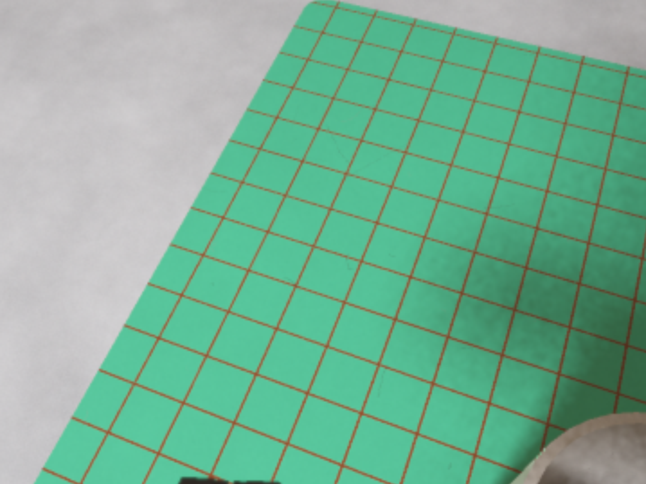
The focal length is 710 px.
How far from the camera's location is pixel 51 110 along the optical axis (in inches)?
14.85

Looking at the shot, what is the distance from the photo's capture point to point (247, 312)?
1.017 feet

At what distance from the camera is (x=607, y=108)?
1.262ft

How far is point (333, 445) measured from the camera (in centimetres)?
27.8

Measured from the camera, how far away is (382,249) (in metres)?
0.331

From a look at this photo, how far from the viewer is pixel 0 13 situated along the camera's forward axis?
0.421 meters

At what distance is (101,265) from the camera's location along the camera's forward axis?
1.060ft

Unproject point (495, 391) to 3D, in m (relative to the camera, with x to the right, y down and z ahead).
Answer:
(0.069, 0.061, 0.294)

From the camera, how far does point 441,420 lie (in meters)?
0.286

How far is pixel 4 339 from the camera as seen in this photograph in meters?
0.299
